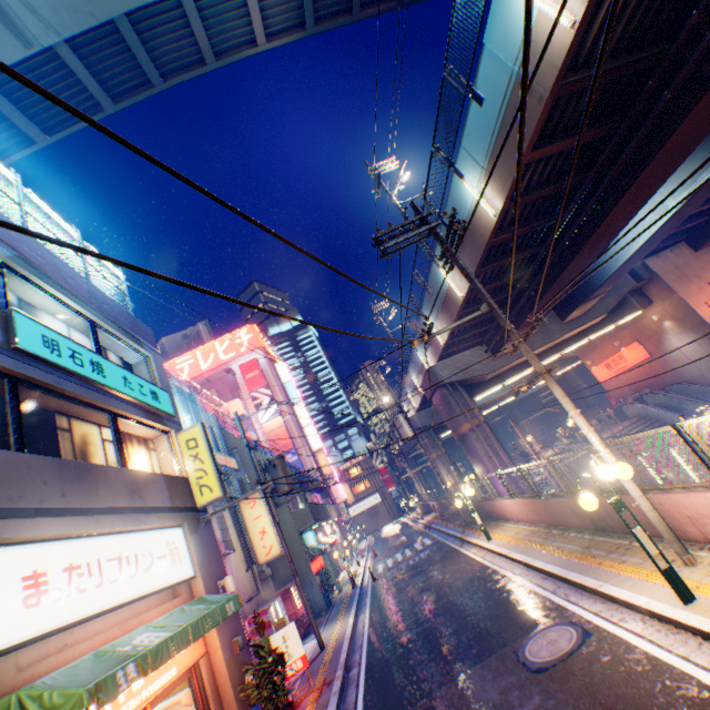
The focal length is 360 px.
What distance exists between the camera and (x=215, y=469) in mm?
11102

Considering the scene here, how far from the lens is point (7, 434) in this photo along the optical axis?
6.51m

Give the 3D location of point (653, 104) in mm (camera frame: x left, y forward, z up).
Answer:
(-7856, 9328, 6573)

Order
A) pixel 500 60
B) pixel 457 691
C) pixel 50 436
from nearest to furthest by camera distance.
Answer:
pixel 457 691 < pixel 50 436 < pixel 500 60

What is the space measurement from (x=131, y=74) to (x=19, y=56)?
4.29 metres

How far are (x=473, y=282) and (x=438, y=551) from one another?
1655 cm

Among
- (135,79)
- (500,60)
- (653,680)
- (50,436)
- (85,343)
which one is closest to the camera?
(653,680)

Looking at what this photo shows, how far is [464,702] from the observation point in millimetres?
6449

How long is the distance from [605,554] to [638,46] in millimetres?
12162

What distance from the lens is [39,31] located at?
12992 millimetres

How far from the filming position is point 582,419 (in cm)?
749

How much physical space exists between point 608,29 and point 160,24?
20.9 metres

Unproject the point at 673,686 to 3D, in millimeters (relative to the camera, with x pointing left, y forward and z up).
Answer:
(-4134, 4602, -4292)

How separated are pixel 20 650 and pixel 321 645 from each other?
10972mm

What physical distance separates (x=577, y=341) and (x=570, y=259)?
13260 mm

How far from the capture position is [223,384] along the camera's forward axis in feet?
158

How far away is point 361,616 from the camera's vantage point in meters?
15.4

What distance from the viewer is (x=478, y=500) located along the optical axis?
2017cm

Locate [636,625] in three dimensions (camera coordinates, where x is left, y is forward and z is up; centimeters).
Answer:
(-476, 601, -457)

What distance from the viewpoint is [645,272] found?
2508cm

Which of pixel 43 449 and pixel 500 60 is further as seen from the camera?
pixel 500 60

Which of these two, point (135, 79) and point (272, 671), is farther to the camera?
point (135, 79)

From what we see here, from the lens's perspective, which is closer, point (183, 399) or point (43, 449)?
point (43, 449)
